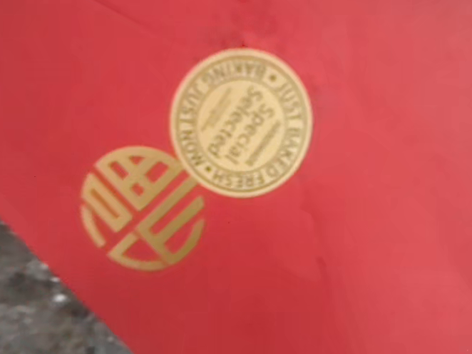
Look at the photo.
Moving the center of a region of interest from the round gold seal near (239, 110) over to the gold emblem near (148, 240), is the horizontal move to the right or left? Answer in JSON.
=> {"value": "left"}
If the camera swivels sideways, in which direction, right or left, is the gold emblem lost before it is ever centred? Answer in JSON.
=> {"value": "right"}
